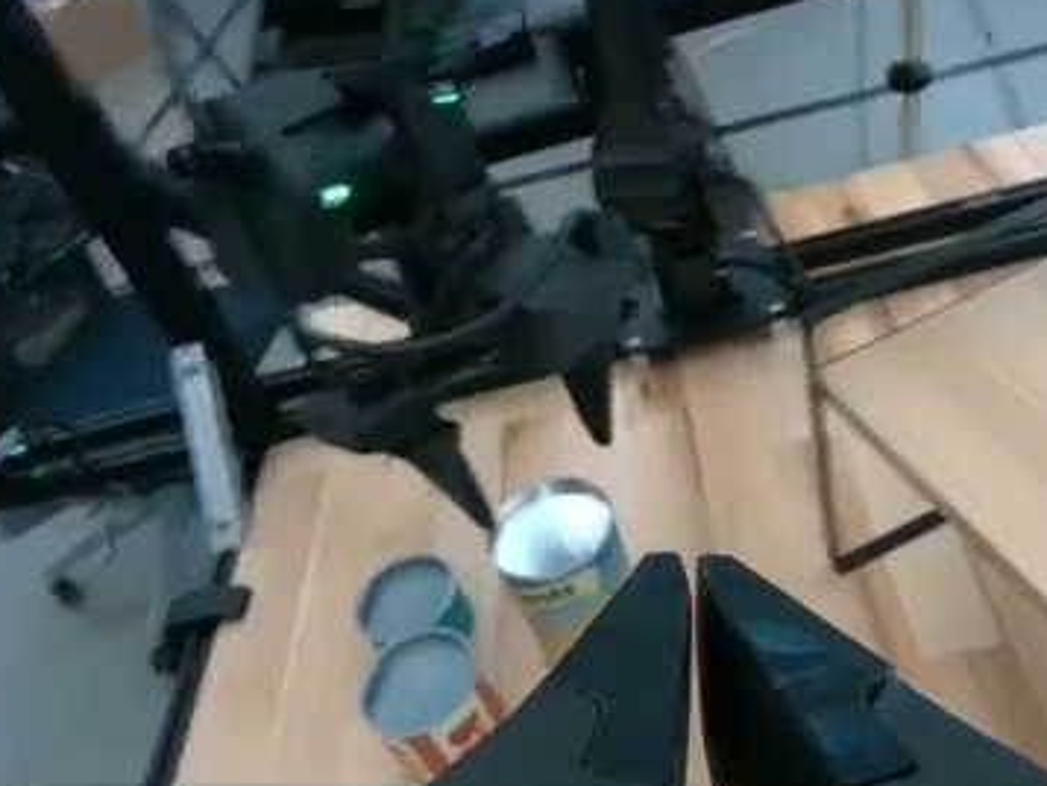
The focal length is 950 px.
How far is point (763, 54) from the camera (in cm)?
297.6
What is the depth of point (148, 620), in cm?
179.1
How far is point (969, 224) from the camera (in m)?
0.738
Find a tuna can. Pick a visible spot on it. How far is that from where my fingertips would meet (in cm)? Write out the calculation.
Where the fingertips would meet: at (697, 585), depth ≈ 10.9 cm
Tuna can: at (429, 702), depth ≈ 48.4 cm
Forward = object depth − fingertip depth = 48.4 − 10.9 = 37.5 cm
Right of the fingertips ≈ -10.0 cm
Down from the fingertips ≈ 12.4 cm
Total distance = √(forward² + right² + down²) = √(37.5² + (-10.0)² + 12.4²) = 40.7 cm
